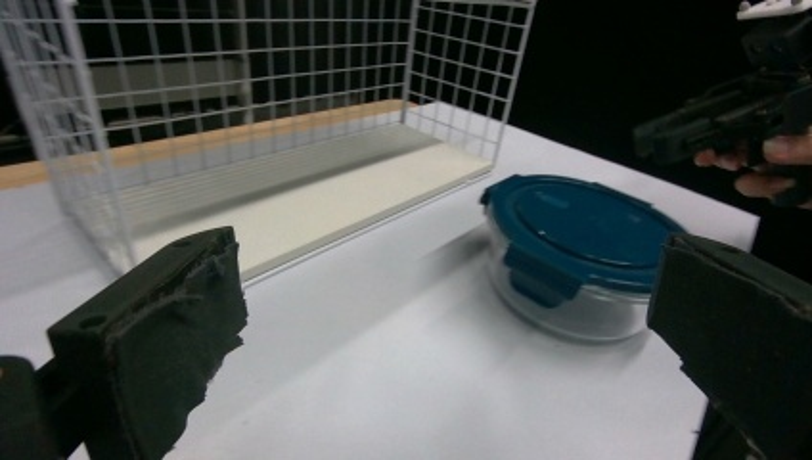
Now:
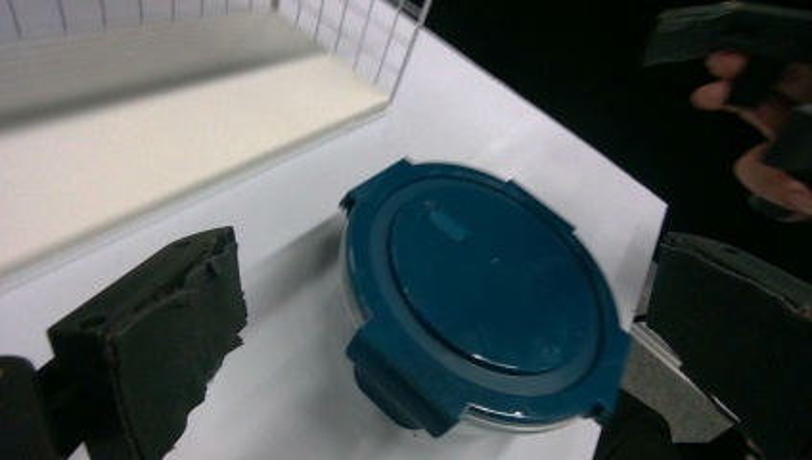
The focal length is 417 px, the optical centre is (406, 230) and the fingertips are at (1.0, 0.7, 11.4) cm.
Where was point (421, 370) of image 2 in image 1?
[553, 258]
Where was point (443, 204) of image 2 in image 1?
[548, 192]
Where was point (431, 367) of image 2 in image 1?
[560, 258]
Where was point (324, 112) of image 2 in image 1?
[449, 173]
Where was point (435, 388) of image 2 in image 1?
[563, 264]
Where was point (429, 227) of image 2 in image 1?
[542, 202]
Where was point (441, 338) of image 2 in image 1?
[563, 248]
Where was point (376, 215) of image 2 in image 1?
[505, 199]
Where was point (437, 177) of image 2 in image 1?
[540, 182]
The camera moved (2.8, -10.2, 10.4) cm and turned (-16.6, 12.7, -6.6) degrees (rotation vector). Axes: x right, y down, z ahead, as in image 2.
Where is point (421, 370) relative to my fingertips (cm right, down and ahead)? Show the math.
Same point in image 1: (553, 258)
Lens distortion: small
Corrected for the turn = (553, 258) rotated by (16.6, -12.7, 6.6) degrees = (459, 148)
Parallax in y = 148 - 370 = -222 px
Pixels from centre = 148 - 230 = -82 px
Depth = (focal length * move down - pixels from centre * move ahead) / parallax = (417 * (-10.2) - (-82) * 10.4) / (-222) = (-4253.4 - (-852.8)) / (-222) = -3400.6 / (-222) = 15.3 cm
Right of the camera = (x - centre x) * depth / focal length = (421 - 406) * 15.3 / 417 = 0.6 cm
Down from the camera = (y - centre y) * depth / focal length = (370 - 230) * 15.3 / 417 = 5.1 cm
Offset = (right, down, depth) - fingertips = (0.6, 5.1, 15.3) - (1.0, 0.7, 11.4) = (-0.4, 4.4, 3.9) cm
Between the fingers? no
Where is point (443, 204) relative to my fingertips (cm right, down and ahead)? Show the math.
Same point in image 1: (548, 192)
Lens distortion: small
Corrected for the turn = (548, 192) rotated by (16.6, -12.7, 6.6) degrees = (466, 80)
Parallax in y = 80 - 204 = -124 px
Pixels from centre = 80 - 230 = -150 px
Depth = (focal length * move down - pixels from centre * move ahead) / parallax = (417 * (-10.2) - (-150) * 10.4) / (-124) = (-4253.4 - (-1560)) / (-124) = -2693.4 / (-124) = 21.7 cm
Right of the camera = (x - centre x) * depth / focal length = (443 - 406) * 21.7 / 417 = 1.9 cm
Down from the camera = (y - centre y) * depth / focal length = (204 - 230) * 21.7 / 417 = -1.4 cm
Offset = (right, down, depth) - fingertips = (1.9, -1.4, 21.7) - (1.0, 0.7, 11.4) = (0.9, -2.1, 10.3) cm
Between the fingers? no
